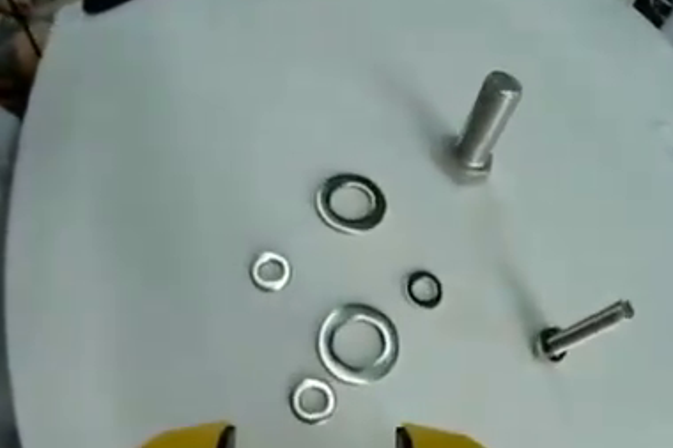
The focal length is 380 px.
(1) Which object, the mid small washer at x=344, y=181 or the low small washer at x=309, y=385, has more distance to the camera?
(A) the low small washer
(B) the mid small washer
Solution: B
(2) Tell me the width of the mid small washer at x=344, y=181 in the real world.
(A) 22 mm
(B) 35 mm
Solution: B
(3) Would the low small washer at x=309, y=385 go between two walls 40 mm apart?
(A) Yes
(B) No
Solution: A
